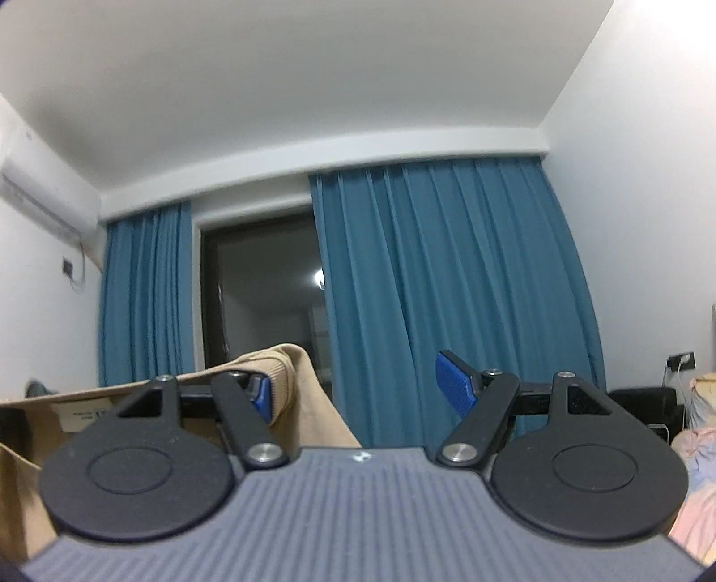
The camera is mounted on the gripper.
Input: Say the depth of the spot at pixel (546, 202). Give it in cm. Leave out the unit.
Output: 201.3
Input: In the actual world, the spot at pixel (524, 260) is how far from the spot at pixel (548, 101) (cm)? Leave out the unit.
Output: 112.7
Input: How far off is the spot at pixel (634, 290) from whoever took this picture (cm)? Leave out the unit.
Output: 138.5
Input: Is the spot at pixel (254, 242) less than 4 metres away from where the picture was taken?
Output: yes
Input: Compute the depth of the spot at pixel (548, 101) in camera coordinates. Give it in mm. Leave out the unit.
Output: 1760
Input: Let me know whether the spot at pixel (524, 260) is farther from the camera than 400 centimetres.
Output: no
